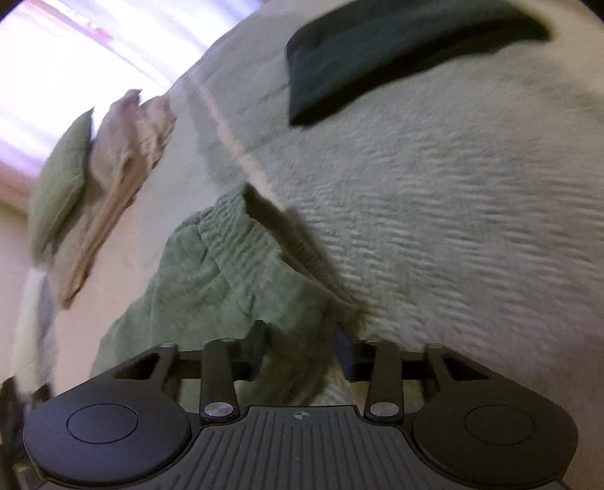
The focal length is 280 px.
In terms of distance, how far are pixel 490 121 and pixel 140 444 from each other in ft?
0.87

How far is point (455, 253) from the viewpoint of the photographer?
15.0 centimetres

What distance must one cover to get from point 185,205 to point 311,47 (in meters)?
0.31

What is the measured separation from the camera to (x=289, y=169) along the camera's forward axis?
271mm

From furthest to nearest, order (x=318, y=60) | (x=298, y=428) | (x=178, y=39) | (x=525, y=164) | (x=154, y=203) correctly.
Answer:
(x=178, y=39) > (x=154, y=203) > (x=318, y=60) > (x=525, y=164) > (x=298, y=428)

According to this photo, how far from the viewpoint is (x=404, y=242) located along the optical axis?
17.3 centimetres

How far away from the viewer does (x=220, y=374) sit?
2.87 inches

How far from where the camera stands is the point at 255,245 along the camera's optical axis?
0.518 feet

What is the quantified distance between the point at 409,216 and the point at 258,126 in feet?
0.88

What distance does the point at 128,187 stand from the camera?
2.006 ft

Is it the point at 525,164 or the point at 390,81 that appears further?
the point at 390,81

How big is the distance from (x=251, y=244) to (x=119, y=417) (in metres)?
0.12

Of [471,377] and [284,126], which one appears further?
[284,126]

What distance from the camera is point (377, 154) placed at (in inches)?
8.34

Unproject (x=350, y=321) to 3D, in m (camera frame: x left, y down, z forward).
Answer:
(-0.032, 0.036, 0.170)

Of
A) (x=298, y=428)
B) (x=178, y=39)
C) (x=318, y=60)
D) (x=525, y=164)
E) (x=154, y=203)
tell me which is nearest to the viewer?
(x=298, y=428)

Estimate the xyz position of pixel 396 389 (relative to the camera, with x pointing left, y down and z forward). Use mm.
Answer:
(-26, 33, 65)

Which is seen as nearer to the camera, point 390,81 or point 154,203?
point 390,81

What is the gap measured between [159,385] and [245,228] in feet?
0.38

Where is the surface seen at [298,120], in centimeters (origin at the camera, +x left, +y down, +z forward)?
(0.1, -16.0, 28.7)

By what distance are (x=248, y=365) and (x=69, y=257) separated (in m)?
0.90

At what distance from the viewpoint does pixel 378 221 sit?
0.19m

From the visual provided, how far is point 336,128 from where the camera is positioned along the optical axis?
0.25 meters
